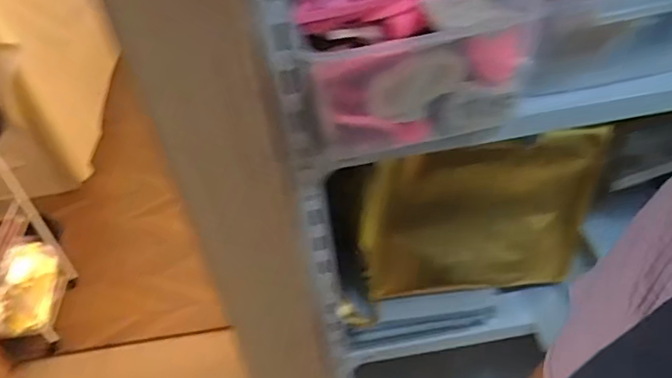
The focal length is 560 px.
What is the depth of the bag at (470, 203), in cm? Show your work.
Edges: (360, 226), (591, 201)
True span ≈ 37.3 cm
Span in pixels = √((591 − 360)² + (226 − 201)²) = 232 px
Distance = focal length × true span / span in pixels = 560 × 37.3 / 232 = 90.0 cm
